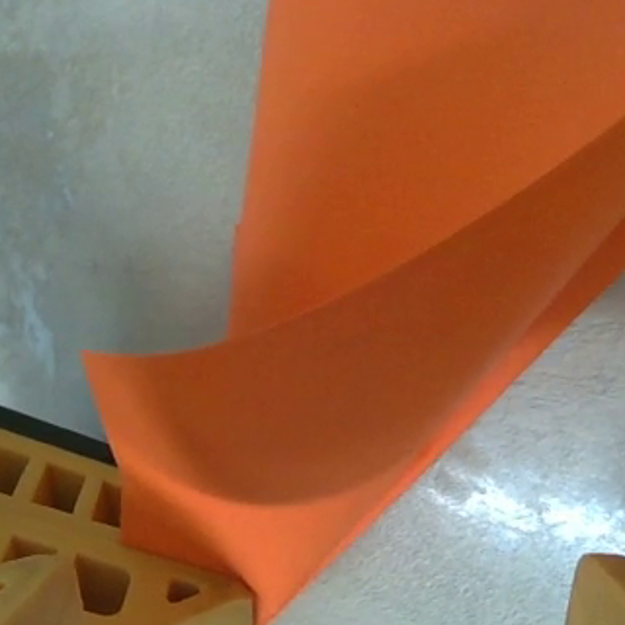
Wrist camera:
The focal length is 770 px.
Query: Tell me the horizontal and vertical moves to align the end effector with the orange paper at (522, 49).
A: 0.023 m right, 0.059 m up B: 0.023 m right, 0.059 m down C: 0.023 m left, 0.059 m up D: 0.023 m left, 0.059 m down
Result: A
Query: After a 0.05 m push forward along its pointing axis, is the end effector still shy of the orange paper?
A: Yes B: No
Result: B
